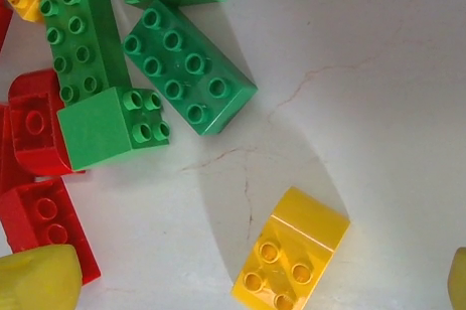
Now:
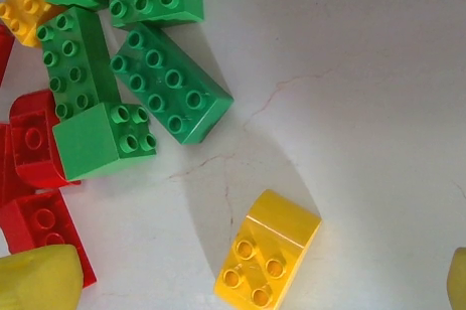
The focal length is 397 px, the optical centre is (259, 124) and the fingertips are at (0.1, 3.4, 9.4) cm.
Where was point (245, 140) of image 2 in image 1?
[268, 133]
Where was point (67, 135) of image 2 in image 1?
[74, 121]
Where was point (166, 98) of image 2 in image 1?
[185, 84]
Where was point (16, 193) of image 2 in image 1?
[15, 181]
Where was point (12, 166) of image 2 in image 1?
[11, 151]
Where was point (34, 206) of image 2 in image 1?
[35, 195]
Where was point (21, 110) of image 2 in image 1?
[22, 91]
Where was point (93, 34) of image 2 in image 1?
[102, 10]
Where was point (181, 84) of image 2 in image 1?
[203, 70]
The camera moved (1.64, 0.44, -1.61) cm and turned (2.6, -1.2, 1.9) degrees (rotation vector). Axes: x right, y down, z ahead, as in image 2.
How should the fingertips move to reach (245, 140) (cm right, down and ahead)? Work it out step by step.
In image 1: (268, 133)
Lens distortion: small
Corrected for the turn = (268, 133) rotated by (-2.6, 1.2, -1.9) degrees = (277, 151)
Shift in x = 277 - 245 = 32 px
Pixels from centre = 277 - 259 = 18 px
Depth = (focal length · move right - pixels from centre · move ahead) / shift = (397 · 1.64 - 18 · (-1.61)) / 32 = (651.08 - (-28.98)) / 32 = 680.06 / 32 = 21.3 cm
Right of the camera = (x - centre x) · depth / focal length = (245 - 259) · 21.3 / 397 = -0.8 cm
Down from the camera = (y - centre y) · depth / focal length = (140 - 124) · 21.3 / 397 = 0.9 cm
Offset = (right, down, depth) - fingertips = (-0.8, 0.9, 21.3) - (0.1, 3.4, 9.4) = (-0.9, -2.5, 11.9) cm
Is that point where the fingertips would close? no
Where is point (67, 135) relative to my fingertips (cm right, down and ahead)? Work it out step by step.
In image 1: (74, 121)
Lens distortion: small
Corrected for the turn = (74, 121) rotated by (-2.6, 1.2, -1.9) degrees = (84, 145)
Shift in x = 84 - 67 = 17 px
Pixels from centre = 84 - 259 = -175 px
Depth = (focal length · move right - pixels from centre · move ahead) / shift = (397 · 1.64 - (-175) · (-1.61)) / 17 = (651.08 - 281.75) / 17 = 369.33 / 17 = 21.7 cm
Right of the camera = (x - centre x) · depth / focal length = (67 - 259) · 21.7 / 397 = -10.5 cm
Down from the camera = (y - centre y) · depth / focal length = (135 - 124) · 21.7 / 397 = 0.6 cm
Offset = (right, down, depth) - fingertips = (-10.5, 0.6, 21.7) - (0.1, 3.4, 9.4) = (-10.6, -2.8, 12.3) cm
Is that point where the fingertips would close? no
